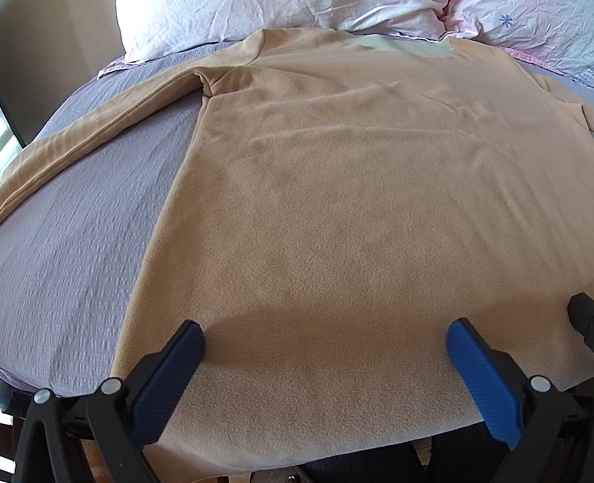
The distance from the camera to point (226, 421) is 0.09 meters.
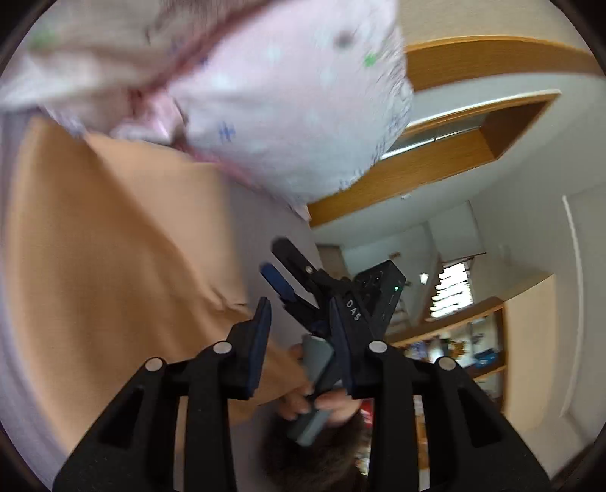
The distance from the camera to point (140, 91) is 0.13 meters.
